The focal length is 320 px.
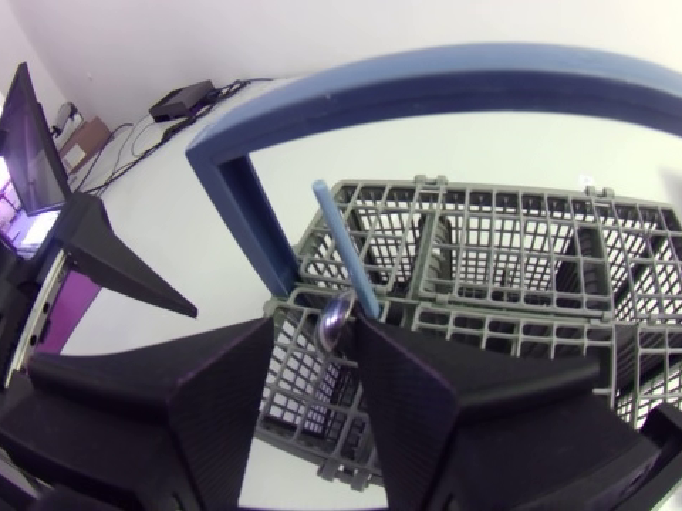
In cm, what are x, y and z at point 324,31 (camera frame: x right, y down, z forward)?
(-2.6, -46.4, 55.5)

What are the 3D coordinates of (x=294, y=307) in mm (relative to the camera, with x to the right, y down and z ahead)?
(-20, 23, 141)

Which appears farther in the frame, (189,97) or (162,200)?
(189,97)

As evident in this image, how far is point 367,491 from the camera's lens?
0.593ft

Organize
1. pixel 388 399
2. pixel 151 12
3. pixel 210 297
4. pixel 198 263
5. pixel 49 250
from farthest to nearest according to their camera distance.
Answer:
1. pixel 151 12
2. pixel 198 263
3. pixel 210 297
4. pixel 49 250
5. pixel 388 399

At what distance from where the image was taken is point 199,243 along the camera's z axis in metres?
0.396

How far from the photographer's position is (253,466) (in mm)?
210

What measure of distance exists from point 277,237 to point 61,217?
0.125 m

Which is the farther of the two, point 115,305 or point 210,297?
point 115,305

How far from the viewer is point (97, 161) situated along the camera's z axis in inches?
35.90

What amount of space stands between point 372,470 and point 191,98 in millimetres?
920

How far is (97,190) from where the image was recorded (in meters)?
0.684

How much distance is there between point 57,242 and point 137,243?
372mm

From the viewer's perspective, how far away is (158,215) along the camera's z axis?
48.1cm

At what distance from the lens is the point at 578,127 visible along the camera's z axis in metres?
0.324

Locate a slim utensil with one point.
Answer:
(345, 256)

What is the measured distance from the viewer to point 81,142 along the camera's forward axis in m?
1.403

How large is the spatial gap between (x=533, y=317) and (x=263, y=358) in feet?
0.327
